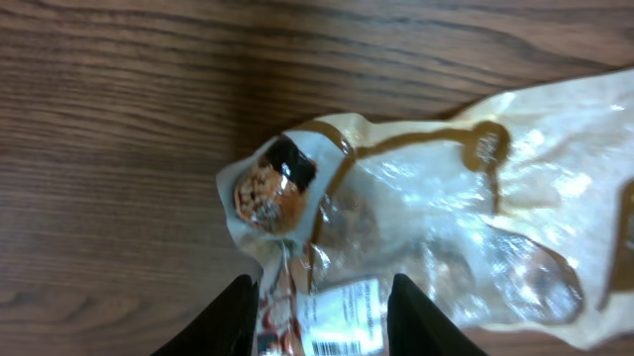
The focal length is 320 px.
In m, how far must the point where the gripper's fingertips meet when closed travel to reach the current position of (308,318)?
0.060

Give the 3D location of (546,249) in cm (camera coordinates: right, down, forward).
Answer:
(11.9, 3.7, 16.6)

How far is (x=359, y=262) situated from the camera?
0.148 meters

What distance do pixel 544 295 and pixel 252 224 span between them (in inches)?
6.46

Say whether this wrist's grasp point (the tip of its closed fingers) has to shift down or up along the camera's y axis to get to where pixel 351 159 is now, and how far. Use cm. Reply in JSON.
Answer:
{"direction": "up", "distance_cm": 4.2}

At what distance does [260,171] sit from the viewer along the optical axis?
0.417 feet

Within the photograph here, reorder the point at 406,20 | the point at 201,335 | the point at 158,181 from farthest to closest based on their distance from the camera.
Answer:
the point at 158,181 > the point at 406,20 > the point at 201,335

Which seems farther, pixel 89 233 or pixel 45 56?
pixel 89 233

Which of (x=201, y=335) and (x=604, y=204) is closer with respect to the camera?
(x=201, y=335)

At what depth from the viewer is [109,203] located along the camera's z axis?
159 millimetres

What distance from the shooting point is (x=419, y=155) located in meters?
0.142

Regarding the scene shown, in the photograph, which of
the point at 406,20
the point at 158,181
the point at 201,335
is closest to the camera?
the point at 201,335

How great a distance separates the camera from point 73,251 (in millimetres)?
171

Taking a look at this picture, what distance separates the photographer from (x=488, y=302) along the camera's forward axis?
0.563 feet

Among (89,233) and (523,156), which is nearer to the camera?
(523,156)

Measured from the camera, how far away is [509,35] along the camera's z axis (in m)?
0.131

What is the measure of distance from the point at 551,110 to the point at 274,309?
152 mm

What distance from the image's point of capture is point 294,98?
14.0cm

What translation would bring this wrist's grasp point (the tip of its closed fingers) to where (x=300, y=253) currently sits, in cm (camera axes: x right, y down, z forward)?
(-0.6, -0.1, 4.4)

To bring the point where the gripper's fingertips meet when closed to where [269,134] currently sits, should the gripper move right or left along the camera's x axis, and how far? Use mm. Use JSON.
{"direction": "left", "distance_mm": 21}

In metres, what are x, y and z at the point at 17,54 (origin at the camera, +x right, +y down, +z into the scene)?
(-0.125, -0.052, 0.132)

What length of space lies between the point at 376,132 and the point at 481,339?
0.499 feet

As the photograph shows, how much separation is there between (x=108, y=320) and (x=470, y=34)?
0.244m

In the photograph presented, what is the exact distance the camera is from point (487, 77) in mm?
138

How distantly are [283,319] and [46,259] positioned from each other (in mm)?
136

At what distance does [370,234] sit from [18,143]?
0.169 metres

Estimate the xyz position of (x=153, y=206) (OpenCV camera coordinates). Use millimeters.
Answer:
(-82, 14, 160)
